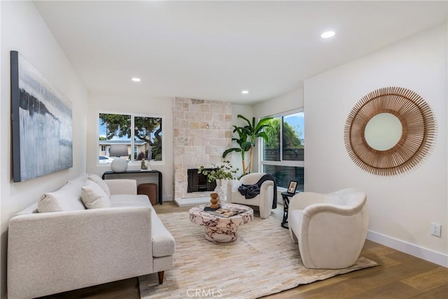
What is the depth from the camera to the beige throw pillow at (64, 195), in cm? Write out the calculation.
Edges: (37, 208), (83, 205)
Real size across the view ≈ 37.0 cm
Size in the image = sqrt((83 - 37)^2 + (208 - 205)^2) = 46 px
Focal length ≈ 230 px
Distance from the camera = focal length * real size / size in the image = 230 * 37.0 / 46 = 185.0 cm
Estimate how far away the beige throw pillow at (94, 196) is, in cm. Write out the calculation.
Edges: (80, 196), (109, 197)
Real size across the view ≈ 27.8 cm
Size in the image = sqrt((109 - 80)^2 + (197 - 196)^2) = 29 px
Distance from the camera = focal length * real size / size in the image = 230 * 27.8 / 29 = 220.5 cm
